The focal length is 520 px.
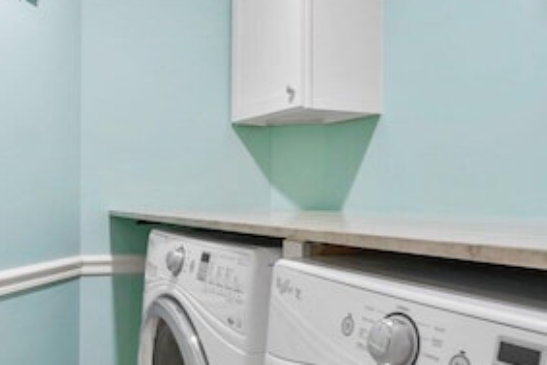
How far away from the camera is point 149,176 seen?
2.02m

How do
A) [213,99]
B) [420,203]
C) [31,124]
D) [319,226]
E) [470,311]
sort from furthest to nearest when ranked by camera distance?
1. [213,99]
2. [420,203]
3. [31,124]
4. [319,226]
5. [470,311]

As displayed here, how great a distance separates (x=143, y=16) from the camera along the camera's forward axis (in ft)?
6.68

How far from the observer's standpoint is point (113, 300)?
6.29 feet

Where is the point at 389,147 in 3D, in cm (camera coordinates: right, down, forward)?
(38, -12, 199)

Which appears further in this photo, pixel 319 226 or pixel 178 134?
pixel 178 134

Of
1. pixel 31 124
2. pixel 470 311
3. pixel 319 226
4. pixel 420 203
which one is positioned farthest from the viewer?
pixel 420 203

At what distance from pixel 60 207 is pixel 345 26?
3.89ft

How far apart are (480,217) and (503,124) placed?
267 millimetres

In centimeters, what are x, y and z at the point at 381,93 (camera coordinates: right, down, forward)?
(36, -32, 203)

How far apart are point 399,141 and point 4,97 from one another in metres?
1.32

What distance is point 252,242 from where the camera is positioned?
4.09 feet

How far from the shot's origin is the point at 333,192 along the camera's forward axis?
7.21ft

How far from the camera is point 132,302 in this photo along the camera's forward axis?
6.44 feet

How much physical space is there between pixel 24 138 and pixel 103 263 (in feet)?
1.99

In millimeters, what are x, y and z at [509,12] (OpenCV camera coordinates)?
(609, -464, 1626)

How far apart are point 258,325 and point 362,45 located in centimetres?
128

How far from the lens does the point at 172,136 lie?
2.09 meters

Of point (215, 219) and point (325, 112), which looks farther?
point (325, 112)

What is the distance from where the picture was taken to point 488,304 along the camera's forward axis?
2.07 ft

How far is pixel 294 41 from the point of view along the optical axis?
74.9 inches

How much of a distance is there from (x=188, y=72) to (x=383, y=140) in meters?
0.80

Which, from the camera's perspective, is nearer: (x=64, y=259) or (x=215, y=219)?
(x=215, y=219)
